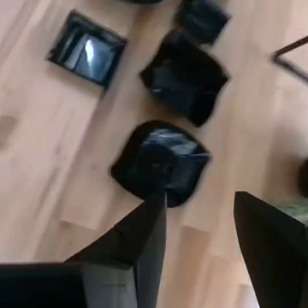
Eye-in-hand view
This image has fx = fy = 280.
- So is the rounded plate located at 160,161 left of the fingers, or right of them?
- From what I can see, left.
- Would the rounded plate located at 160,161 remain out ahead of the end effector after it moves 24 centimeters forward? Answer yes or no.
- no
